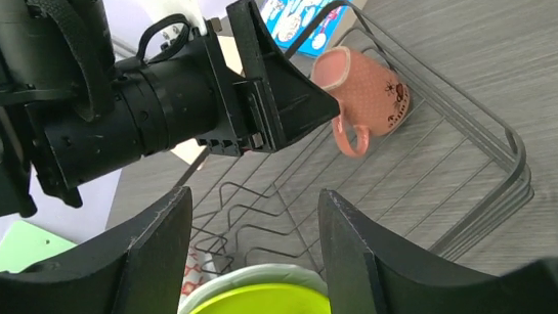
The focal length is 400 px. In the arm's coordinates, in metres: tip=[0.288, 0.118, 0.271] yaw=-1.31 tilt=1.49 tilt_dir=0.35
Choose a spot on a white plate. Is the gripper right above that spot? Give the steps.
White plate: at (268, 275)
Going straight down, the gripper lands at: (497, 305)
Error right in the picture ≈ -0.130 m
Error up in the picture ≈ 0.025 m
Picture right, in the arm's axes = (cos(yaw), sin(yaw)) = (cos(-1.31), sin(-1.31)) = (0.258, -0.966)
Picture up, in the arm's axes = (-sin(yaw), cos(yaw)) = (0.966, 0.258)
Move = error right × picture right + error up × picture up = -0.130 × (0.258, -0.966) + 0.025 × (0.966, 0.258) = (-0.009, 0.132) m
Goal = tip + move = (0.288, 0.118) + (-0.009, 0.132) = (0.279, 0.250) m
Length of the move = √((-0.009)² + 0.132²) = 0.132 m
Lined up (within 0.02 m)? 0.132 ≥ 0.02, so no
